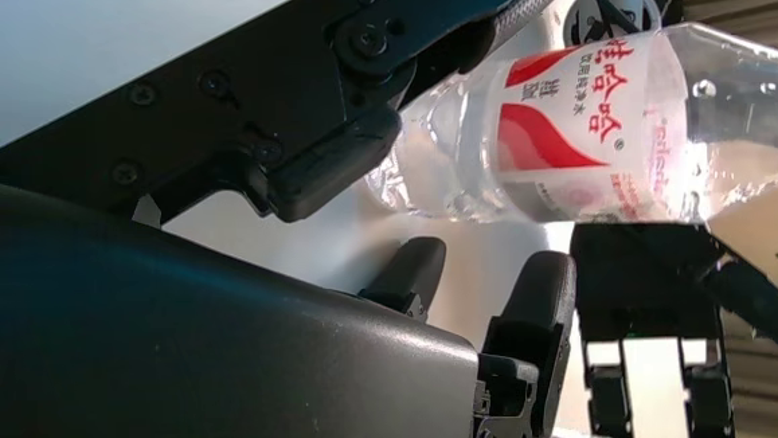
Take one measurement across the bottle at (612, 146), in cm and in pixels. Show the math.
Real size ~ 5.3 cm
Opposite edges: (612, 220), (613, 39)
Size in pixels = sqrt((613 - 612)**2 + (220 - 39)**2) = 181 px
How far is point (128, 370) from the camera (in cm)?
5.0
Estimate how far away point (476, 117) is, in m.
0.167
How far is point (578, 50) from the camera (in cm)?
15.5
